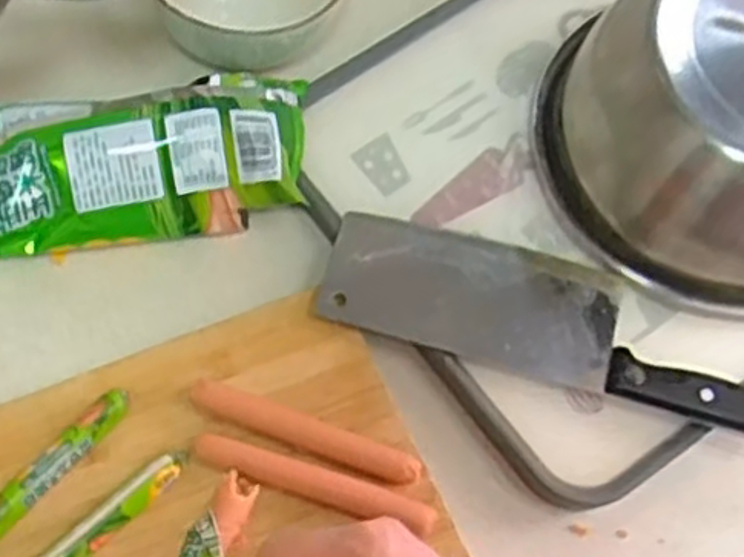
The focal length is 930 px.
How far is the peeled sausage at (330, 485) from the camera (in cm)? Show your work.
Edges: (194, 443), (436, 524)
True size ~ 15.6 cm
Size in the image = sqrt((436 - 194)**2 + (524 - 443)**2) = 255 px
Distance = focal length * true size / size in the image = 930 * 15.6 / 255 = 56.9 cm
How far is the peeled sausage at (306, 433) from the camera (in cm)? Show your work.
Edges: (193, 390), (421, 478)
True size ~ 15.1 cm
Size in the image = sqrt((421 - 193)**2 + (478 - 390)**2) = 244 px
Distance = focal length * true size / size in the image = 930 * 15.1 / 244 = 57.6 cm
